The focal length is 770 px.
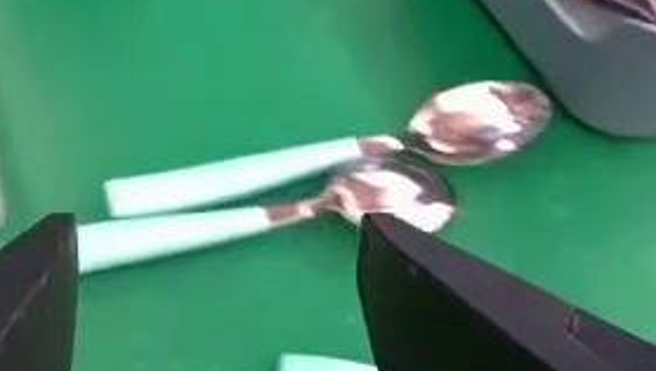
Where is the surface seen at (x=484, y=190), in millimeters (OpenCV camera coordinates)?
(64, 1, 347)

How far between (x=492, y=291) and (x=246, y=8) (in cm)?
32.6

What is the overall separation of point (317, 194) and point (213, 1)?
129 mm

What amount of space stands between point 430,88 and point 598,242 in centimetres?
9.6

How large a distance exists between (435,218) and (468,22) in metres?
0.119

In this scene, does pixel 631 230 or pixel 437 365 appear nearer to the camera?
pixel 437 365

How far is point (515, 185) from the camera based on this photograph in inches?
13.80

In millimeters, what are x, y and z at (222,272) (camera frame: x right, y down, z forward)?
(-43, 35, 311)

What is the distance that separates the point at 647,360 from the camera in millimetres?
75

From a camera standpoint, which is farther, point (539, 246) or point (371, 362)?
point (539, 246)

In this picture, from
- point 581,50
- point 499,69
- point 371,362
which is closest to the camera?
point 371,362

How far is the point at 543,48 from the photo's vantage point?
36.0 cm

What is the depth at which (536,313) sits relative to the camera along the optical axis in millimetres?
83

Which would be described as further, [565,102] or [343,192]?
[565,102]

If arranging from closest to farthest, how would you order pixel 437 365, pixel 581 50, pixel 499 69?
pixel 437 365, pixel 581 50, pixel 499 69

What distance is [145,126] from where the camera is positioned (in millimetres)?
344

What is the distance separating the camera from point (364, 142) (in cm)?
34.3

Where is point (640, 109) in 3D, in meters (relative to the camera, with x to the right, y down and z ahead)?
(0.125, -0.032, 0.344)

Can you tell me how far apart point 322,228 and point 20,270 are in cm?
24.9

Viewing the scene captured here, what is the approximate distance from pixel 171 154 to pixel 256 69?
2.50 inches

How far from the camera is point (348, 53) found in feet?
1.248

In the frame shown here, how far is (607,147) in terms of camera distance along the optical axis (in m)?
0.367

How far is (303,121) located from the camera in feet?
1.164
